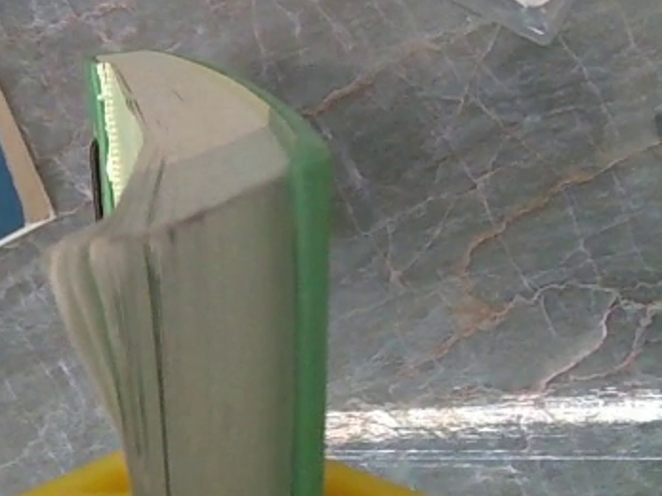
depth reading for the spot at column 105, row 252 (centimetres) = 4.7
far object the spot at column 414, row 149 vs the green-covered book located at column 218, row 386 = spot at column 414, row 149
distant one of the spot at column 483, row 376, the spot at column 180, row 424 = spot at column 483, row 376
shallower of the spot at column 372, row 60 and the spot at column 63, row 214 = spot at column 372, row 60
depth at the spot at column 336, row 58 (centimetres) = 20.7
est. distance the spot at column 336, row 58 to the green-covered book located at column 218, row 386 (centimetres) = 16.8
